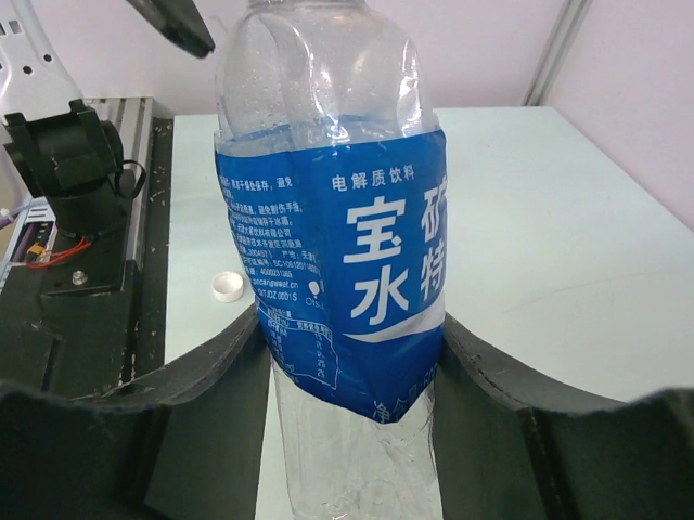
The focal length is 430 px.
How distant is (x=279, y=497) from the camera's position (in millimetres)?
312

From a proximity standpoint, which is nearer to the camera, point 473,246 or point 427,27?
point 473,246

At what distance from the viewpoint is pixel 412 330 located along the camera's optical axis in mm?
97

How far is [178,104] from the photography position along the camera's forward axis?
0.71m

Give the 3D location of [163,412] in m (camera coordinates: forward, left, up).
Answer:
(0.060, 0.027, -0.021)

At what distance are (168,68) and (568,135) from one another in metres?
0.69

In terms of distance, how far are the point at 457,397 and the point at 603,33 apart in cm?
83.9

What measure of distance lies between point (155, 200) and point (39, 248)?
135 mm

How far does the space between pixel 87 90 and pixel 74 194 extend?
1.177 ft

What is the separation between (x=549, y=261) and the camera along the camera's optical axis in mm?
522

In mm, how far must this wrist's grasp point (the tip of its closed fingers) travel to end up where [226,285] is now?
315

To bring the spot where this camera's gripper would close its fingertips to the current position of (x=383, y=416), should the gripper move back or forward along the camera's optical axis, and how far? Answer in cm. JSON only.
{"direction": "back", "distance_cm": 4.7}

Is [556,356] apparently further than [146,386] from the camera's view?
Yes

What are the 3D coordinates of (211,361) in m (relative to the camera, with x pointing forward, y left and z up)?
(0.091, 0.030, -0.021)

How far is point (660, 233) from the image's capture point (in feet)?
1.93

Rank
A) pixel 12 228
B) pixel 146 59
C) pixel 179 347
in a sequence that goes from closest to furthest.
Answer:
1. pixel 179 347
2. pixel 12 228
3. pixel 146 59

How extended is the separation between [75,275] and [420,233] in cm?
44.2

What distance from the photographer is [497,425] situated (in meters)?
0.07

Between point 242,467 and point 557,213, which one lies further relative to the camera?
point 557,213

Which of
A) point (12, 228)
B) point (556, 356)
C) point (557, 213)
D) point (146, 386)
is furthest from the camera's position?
point (557, 213)

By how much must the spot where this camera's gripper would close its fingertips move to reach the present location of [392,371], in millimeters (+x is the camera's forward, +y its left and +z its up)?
(-51, -10, -8)

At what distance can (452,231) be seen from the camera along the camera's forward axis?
542 millimetres

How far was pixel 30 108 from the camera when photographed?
1.131ft

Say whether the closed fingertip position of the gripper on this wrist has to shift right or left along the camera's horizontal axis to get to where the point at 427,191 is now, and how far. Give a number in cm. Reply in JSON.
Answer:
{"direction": "right", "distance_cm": 1.7}

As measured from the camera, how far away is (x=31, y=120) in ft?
1.14

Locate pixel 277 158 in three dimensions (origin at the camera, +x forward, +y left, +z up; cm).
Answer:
(8.6, 1.5, 2.1)

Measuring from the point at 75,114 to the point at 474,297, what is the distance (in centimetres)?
42.5
